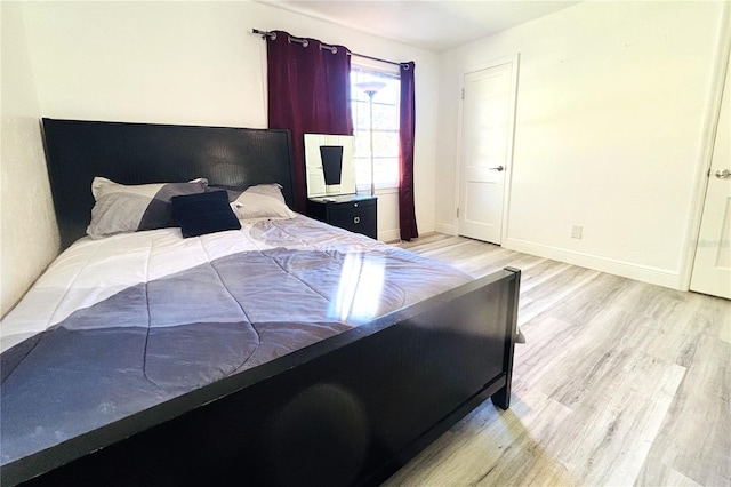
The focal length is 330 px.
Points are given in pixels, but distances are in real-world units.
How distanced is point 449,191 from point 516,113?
1.24 m

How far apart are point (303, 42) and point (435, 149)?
2.20 m

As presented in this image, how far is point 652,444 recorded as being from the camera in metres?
1.28

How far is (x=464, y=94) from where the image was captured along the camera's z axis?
160 inches

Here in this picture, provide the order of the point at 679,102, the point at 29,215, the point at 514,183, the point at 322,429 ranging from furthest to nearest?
the point at 514,183 → the point at 679,102 → the point at 29,215 → the point at 322,429

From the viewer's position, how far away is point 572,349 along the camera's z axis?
1.90 metres

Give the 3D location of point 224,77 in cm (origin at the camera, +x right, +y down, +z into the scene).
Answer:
(-117, -138, 276)

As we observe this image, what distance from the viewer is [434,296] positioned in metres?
1.12

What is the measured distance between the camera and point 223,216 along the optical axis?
2.11m

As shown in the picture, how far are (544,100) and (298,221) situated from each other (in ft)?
9.11

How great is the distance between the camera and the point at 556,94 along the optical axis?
3.24m

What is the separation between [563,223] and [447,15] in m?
2.32

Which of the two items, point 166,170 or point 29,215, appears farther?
point 166,170

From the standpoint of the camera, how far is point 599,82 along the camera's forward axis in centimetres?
293

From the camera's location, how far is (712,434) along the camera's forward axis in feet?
4.29

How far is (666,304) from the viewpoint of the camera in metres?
2.42

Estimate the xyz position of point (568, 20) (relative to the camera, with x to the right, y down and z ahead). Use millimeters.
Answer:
(1864, -2053, 3053)

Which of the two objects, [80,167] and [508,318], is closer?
[508,318]

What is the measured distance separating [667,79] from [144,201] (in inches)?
154

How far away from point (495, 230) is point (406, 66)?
2.19m

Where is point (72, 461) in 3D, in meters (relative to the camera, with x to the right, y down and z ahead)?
(-0.45, 0.33, 0.51)

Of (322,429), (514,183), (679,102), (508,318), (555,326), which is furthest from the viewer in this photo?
(514,183)
